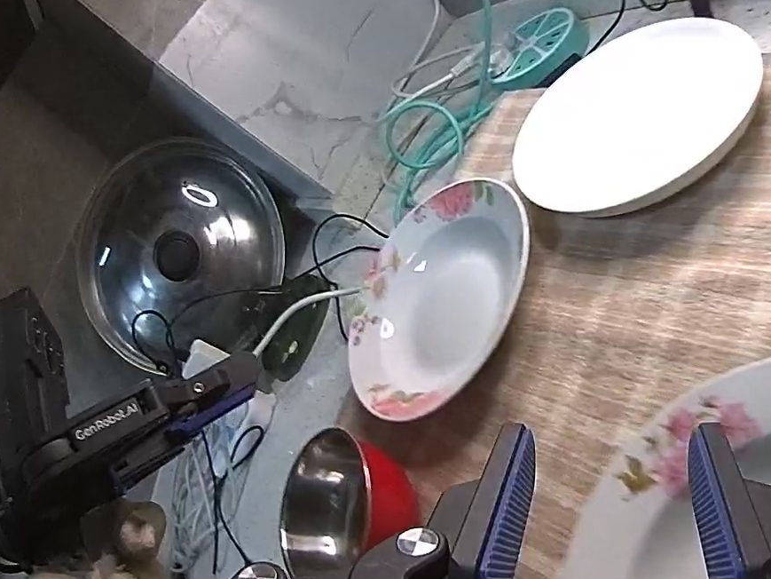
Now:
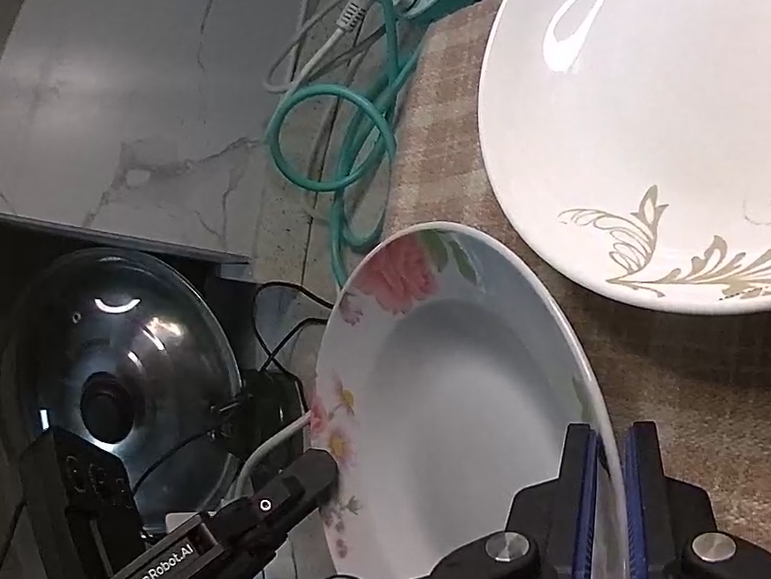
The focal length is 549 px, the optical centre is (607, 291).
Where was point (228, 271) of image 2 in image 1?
[305, 204]
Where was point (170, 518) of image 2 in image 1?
[196, 343]
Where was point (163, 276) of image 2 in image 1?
[253, 188]
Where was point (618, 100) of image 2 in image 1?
[580, 151]
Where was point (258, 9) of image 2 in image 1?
[394, 35]
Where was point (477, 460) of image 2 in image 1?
[458, 296]
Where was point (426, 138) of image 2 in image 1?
[484, 150]
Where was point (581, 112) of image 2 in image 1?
[562, 151]
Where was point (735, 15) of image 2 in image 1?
[640, 125]
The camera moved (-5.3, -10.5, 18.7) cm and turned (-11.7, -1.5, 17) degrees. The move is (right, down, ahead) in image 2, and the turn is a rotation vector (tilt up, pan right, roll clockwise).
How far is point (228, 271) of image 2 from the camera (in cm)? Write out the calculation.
Same point in image 1: (305, 204)
Lens distortion: too large to triangulate
Estimated depth ≈ 40.8 cm
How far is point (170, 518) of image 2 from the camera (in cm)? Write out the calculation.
Same point in image 1: (196, 343)
Lens distortion: too large to triangulate
Estimated depth ≈ 32.4 cm
